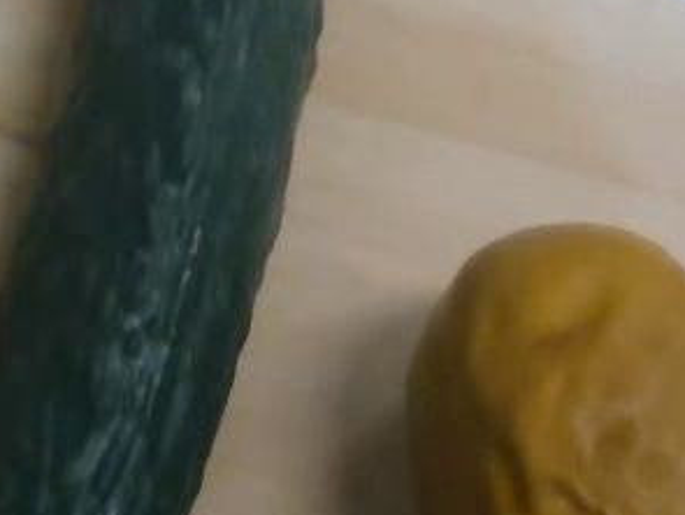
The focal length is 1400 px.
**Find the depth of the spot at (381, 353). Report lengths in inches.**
The spot at (381, 353) sits about 10.1 inches away.

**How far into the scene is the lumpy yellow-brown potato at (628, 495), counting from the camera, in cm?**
Roughly 19.6 centimeters.

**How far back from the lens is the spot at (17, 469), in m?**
Roughly 0.203 meters.

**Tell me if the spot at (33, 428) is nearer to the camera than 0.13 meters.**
Nope.

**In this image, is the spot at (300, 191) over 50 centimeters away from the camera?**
Nope.

